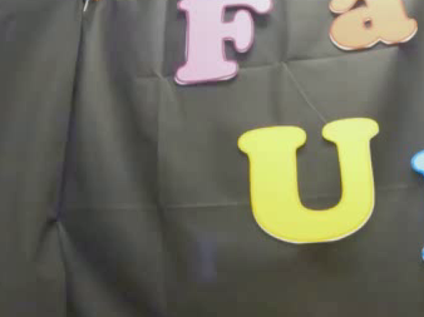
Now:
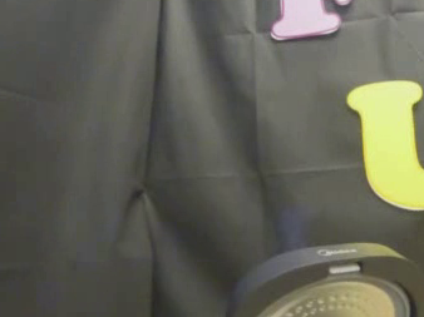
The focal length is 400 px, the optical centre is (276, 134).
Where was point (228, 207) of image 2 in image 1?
[131, 236]
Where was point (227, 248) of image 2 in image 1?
[130, 273]
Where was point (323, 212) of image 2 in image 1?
[214, 243]
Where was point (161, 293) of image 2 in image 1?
[75, 310]
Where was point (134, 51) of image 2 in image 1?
[53, 89]
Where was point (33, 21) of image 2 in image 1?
out of view
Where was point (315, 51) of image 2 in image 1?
[213, 96]
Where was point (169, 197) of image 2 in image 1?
[80, 225]
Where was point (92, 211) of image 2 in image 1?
[12, 236]
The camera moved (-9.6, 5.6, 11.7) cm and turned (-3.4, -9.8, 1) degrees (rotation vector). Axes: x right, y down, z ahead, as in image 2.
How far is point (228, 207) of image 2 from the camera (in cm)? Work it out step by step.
Match in image 1: (131, 236)
Lens distortion: too large to triangulate
Depth by eye ≈ 100.4 cm
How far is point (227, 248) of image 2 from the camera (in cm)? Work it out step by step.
Match in image 1: (130, 273)
Lens distortion: too large to triangulate
Depth by eye ≈ 97.1 cm
